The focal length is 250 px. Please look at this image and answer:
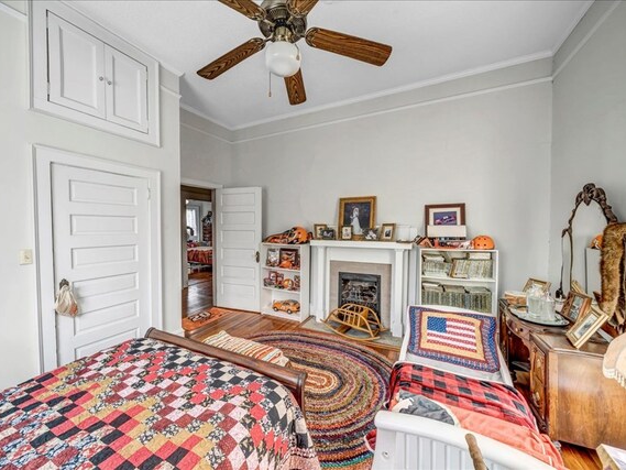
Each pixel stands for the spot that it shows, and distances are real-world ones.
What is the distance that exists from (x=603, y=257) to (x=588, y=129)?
3.73 feet

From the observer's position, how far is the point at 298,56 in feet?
4.89

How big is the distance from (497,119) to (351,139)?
65.4 inches

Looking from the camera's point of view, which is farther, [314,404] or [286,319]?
[286,319]

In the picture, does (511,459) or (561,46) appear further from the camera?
(561,46)

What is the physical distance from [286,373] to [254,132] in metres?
3.88

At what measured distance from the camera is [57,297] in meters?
1.90

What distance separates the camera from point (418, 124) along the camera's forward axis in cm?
321

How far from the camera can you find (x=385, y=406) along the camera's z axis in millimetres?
1238

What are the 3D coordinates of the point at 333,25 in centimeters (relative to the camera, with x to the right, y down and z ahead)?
(18, -183, 224)

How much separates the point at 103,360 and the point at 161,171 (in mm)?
1911

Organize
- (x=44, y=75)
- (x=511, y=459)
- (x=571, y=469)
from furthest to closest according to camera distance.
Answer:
(x=44, y=75)
(x=571, y=469)
(x=511, y=459)

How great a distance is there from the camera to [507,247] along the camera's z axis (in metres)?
2.84

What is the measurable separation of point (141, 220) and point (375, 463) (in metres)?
2.68

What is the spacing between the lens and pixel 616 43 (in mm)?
1747

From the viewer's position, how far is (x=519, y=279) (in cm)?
280

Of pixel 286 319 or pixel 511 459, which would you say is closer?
pixel 511 459

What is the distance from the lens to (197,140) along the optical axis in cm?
378

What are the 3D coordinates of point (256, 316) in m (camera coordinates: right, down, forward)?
(-0.87, 1.24, 3.86)

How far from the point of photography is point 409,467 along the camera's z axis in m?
0.92

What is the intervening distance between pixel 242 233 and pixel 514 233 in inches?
139

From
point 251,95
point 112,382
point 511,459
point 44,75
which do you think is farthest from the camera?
point 251,95

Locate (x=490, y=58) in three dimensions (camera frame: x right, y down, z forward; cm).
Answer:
(185, -185, 273)
